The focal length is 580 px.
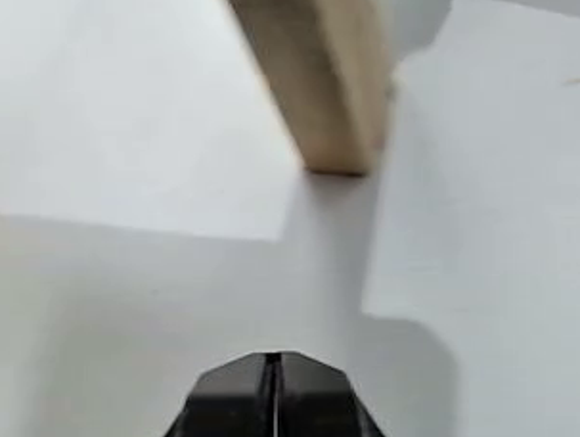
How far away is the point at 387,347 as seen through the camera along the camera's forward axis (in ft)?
0.378

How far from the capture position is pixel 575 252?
0.126 m

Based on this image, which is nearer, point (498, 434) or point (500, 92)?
point (498, 434)

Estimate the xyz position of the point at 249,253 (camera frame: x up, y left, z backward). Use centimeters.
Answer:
(-0.8, 0.9, -13.3)

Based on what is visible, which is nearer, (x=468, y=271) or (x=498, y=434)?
(x=498, y=434)

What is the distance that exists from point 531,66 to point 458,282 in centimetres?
7.0

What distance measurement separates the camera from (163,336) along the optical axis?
122 millimetres

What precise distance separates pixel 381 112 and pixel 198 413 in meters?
0.098

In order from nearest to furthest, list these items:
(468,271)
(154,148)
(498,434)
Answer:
(498,434) < (468,271) < (154,148)

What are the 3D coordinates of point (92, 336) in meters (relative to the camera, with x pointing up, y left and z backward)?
(-0.026, 0.043, -0.123)

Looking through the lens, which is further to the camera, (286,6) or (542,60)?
(542,60)

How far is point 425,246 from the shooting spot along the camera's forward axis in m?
0.130

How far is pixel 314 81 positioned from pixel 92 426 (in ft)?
0.274

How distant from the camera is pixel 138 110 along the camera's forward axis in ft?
0.548

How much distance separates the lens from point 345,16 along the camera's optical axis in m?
0.126

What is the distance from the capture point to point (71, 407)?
11.3cm

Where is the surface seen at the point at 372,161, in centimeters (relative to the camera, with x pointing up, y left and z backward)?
(1.3, -2.0, -14.5)

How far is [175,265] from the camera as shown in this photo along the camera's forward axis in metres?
0.133

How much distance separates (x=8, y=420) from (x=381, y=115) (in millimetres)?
110

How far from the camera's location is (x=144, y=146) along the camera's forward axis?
0.519ft

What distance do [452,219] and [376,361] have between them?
0.040m

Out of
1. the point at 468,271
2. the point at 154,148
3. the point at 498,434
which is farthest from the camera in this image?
the point at 154,148
